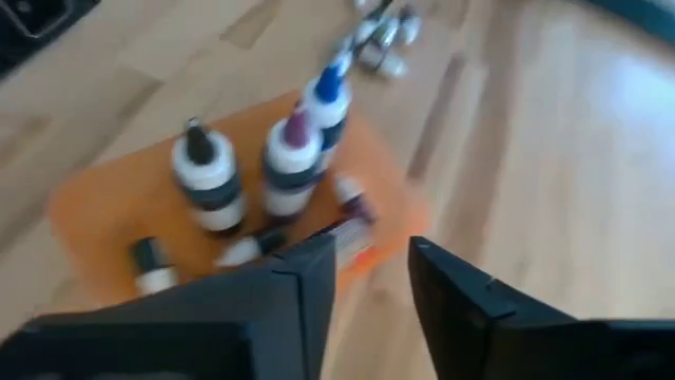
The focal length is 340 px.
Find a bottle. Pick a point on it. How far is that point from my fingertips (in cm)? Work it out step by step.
Where the fingertips would meet: pixel (377, 248), depth ≈ 10.9 cm
Bottle: pixel (205, 162), depth ≈ 16.3 cm
Ahead = object depth - fingertip depth = 16.3 - 10.9 = 5.4 cm
Right of the fingertips ≈ -7.7 cm
Down from the fingertips ≈ -3.2 cm
Straight-line distance = sqrt(ahead^2 + right^2 + down^2) = sqrt(5.4^2 + (-7.7)^2 + (-3.2)^2) = 9.9 cm
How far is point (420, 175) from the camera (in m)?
0.307
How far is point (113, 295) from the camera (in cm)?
21.7
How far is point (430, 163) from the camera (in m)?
0.316
